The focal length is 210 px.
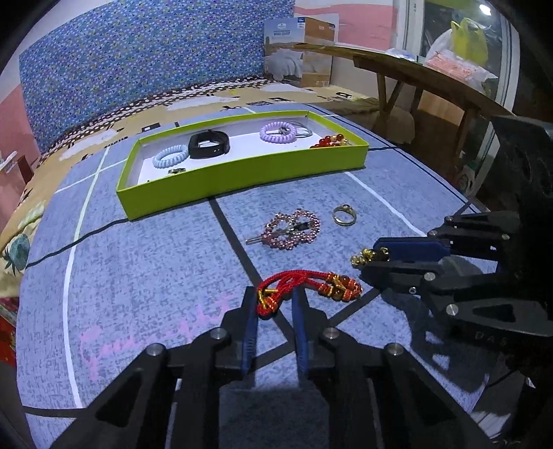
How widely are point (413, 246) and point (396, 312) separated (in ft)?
0.157

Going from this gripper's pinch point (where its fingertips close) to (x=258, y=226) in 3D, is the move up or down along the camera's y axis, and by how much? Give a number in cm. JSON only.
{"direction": "up", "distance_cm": 4.4}

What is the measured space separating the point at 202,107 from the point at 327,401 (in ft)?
3.042

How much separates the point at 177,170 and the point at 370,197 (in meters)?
0.209

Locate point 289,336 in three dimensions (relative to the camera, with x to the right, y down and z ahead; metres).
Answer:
(0.009, 0.055, 0.109)

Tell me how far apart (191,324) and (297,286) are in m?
0.067

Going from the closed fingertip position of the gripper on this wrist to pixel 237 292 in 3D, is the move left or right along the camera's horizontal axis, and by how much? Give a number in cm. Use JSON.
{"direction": "left", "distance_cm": 2.2}

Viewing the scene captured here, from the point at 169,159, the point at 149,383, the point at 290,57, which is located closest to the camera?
the point at 149,383

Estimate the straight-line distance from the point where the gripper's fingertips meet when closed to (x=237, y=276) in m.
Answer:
0.026

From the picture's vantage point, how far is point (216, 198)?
19.2 centimetres

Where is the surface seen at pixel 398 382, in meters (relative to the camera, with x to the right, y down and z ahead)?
(0.040, 0.047, 0.048)

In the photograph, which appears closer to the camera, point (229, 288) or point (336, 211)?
point (229, 288)

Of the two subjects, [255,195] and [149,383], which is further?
[255,195]

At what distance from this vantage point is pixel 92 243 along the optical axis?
0.486 feet

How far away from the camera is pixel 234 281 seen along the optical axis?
0.134m

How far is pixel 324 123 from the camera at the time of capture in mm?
290

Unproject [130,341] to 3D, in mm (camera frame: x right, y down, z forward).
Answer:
(-89, 65, 99)

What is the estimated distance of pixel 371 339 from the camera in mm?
107

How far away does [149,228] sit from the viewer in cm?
16.4

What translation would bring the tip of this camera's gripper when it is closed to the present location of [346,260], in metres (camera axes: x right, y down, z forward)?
(0.053, -0.018, 0.018)

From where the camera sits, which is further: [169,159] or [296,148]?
[296,148]

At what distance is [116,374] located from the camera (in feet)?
0.266

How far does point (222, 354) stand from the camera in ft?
0.229

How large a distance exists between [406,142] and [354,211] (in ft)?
3.714

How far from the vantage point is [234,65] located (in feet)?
3.603

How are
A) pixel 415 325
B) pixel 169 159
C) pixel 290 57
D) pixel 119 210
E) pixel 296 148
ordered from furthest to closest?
1. pixel 290 57
2. pixel 296 148
3. pixel 169 159
4. pixel 119 210
5. pixel 415 325

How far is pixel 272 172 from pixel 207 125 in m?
0.156
